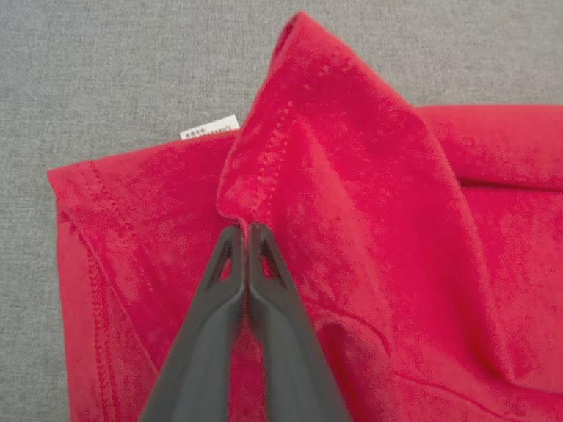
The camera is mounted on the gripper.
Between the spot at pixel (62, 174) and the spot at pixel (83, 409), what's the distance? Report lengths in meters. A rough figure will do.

0.09 meters

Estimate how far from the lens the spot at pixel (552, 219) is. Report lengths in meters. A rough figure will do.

0.15 meters

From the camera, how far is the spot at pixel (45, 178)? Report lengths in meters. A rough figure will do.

0.14 meters

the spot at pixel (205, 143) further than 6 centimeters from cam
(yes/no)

yes

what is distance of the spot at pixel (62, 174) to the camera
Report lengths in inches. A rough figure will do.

5 inches

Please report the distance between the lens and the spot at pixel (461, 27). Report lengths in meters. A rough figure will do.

0.19 meters

